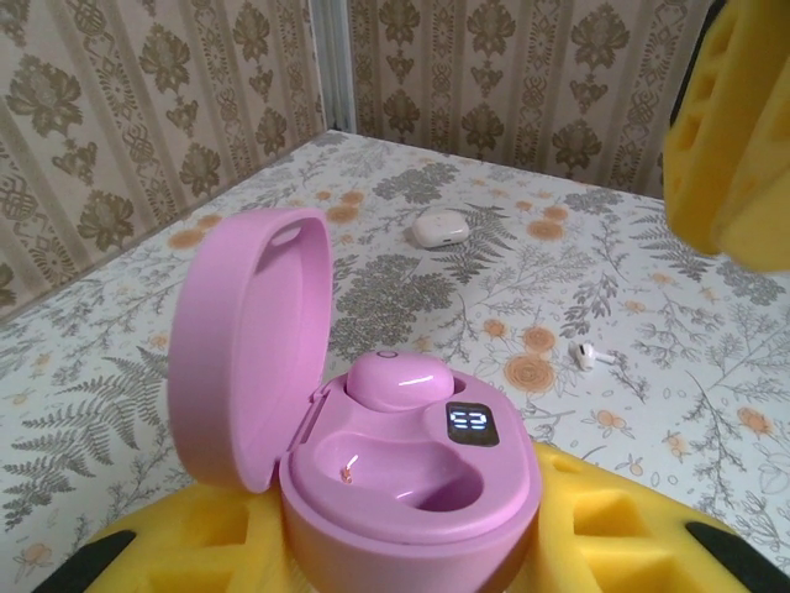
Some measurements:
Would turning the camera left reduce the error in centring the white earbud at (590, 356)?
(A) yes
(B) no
(B) no
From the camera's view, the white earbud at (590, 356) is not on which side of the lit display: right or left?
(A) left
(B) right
(A) left
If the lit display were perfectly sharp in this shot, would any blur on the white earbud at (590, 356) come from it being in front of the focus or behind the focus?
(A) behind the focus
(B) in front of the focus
(A) behind the focus
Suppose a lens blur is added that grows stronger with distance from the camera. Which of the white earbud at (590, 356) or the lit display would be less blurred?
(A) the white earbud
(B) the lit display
(B) the lit display
